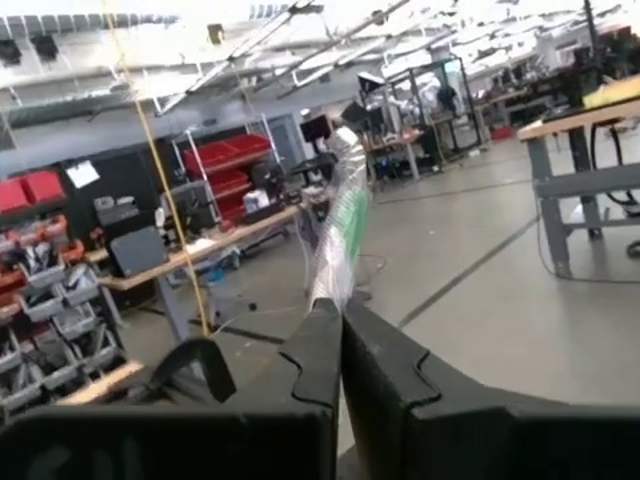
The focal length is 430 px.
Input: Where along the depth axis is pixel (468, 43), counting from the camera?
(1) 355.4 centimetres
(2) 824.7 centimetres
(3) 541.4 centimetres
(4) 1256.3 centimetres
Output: 3
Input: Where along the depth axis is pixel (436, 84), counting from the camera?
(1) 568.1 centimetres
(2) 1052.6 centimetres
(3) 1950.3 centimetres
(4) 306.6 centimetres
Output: 1
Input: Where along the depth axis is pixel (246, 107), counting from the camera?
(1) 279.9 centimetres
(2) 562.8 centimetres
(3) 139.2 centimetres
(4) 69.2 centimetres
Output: 2
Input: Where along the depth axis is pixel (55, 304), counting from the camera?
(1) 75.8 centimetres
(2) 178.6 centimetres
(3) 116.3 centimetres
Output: 2
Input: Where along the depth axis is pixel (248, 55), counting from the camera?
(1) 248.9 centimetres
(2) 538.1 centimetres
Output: 2
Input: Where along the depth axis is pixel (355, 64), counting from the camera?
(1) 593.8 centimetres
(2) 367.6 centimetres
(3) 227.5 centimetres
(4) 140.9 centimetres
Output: 1
